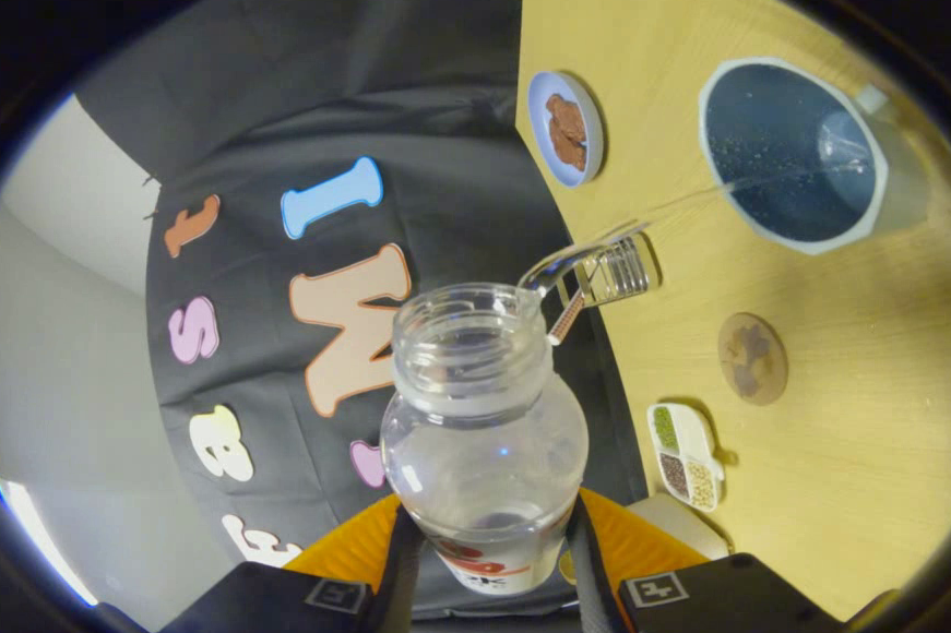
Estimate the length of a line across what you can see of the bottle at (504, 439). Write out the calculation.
True size ~ 6.1 cm
Opposite edges: (381, 426), (587, 449)
Size in the image = sqrt((587 - 381)**2 + (449 - 426)**2) = 207 px
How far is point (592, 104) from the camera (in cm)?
30.7
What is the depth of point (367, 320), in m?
0.73
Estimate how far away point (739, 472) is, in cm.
28.8
